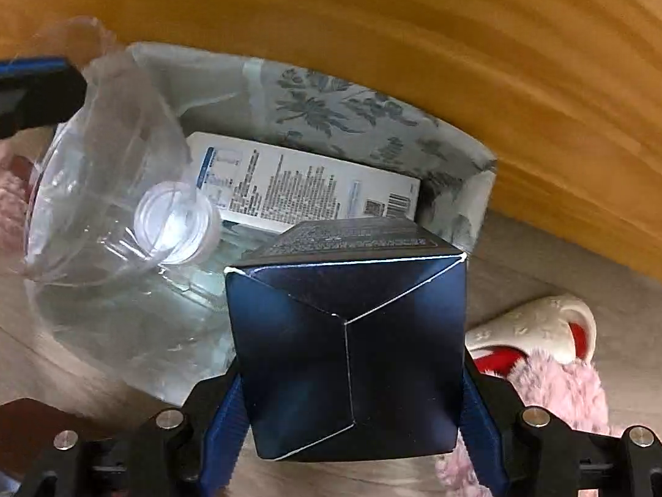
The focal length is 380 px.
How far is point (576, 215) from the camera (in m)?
0.275
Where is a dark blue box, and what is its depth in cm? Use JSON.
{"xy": [348, 316], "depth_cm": 8.6}
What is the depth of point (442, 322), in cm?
8.7
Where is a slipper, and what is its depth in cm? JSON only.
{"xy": [555, 324], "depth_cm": 34.8}
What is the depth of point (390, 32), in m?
0.144
